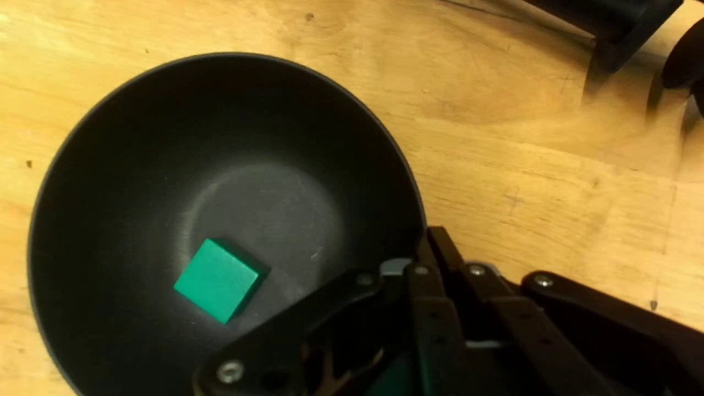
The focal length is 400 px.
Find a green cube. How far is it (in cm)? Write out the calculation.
Location: (217, 280)
Opposite edges: (201, 308), (241, 250)
Span in the image = √((241 − 201)² + (308 − 250)²) = 70 px
Real span ≈ 3.5 cm
Depth = focal length × real span ÷ span in the image = 400 × 3.5 ÷ 70 = 20.0 cm
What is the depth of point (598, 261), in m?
0.25
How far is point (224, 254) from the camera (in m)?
0.21
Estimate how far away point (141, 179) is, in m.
0.20
